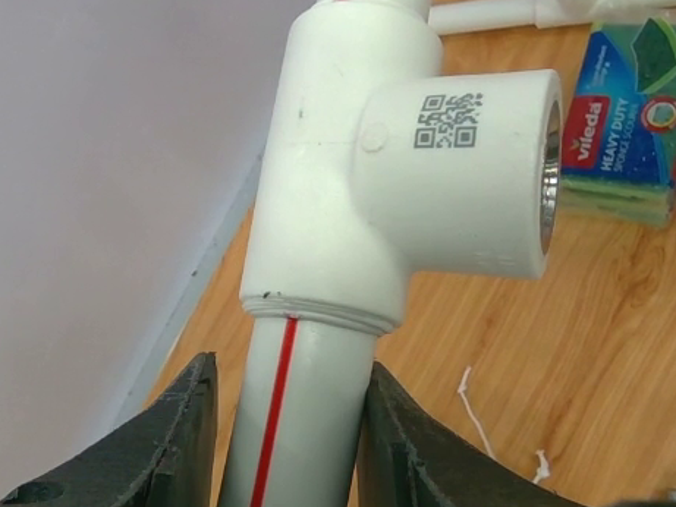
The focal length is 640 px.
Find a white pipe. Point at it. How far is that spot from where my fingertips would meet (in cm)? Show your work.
Where the fingertips would meet: at (288, 372), depth ~ 14.9 cm
White pipe: at (311, 358), depth ~ 11.6 cm
Forward = object depth - fingertip depth = 11.6 - 14.9 = -3.3 cm
Right of the fingertips ~ 0.5 cm
Down from the fingertips ~ -0.6 cm
Distance = sqrt(forward**2 + right**2 + down**2) = sqrt((-3.3)**2 + 0.5**2 + (-0.6)**2) = 3.4 cm
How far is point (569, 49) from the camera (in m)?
0.51
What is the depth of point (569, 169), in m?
0.42
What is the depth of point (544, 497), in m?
0.08
